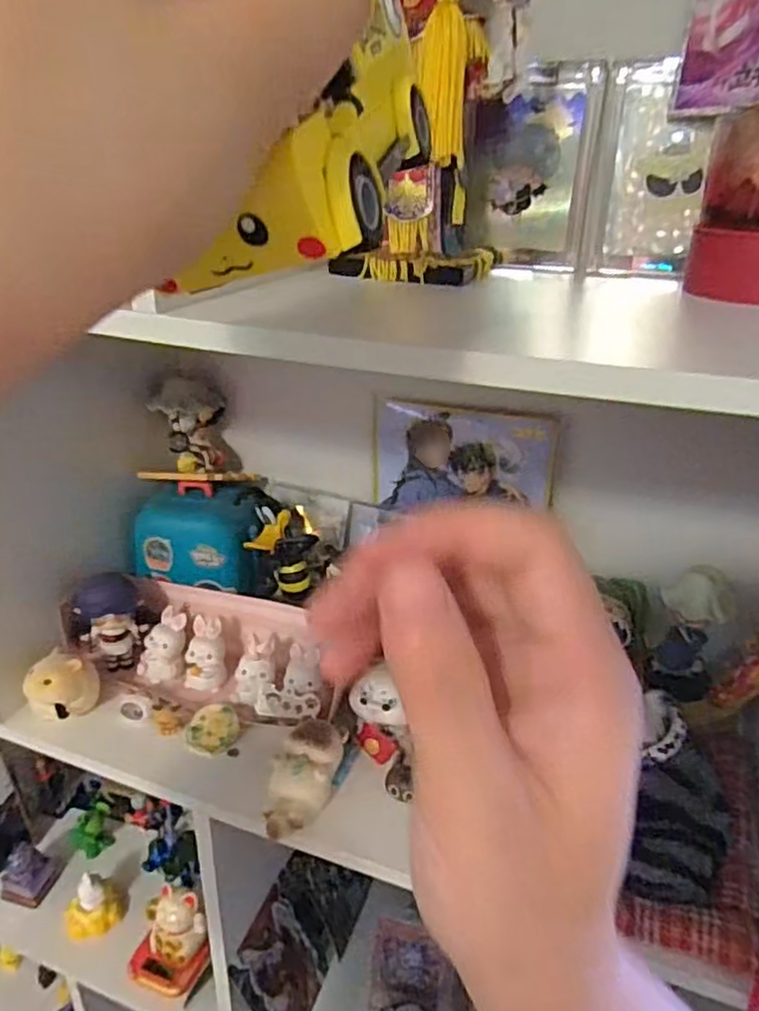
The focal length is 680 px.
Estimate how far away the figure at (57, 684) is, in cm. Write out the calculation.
Edges: (22, 684), (100, 684)
Real size ≈ 5.3 cm
Apparent size = 100 − 22 = 78 px
Depth = focal length × real size / apparent size = 680 × 5.3 / 78 = 46.2 cm
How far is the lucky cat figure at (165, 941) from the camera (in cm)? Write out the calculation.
Edges: (169, 884), (169, 997)
Real size ≈ 9.9 cm
Apparent size = 997 − 884 = 113 px
Depth = focal length × real size / apparent size = 680 × 9.9 / 113 = 59.6 cm
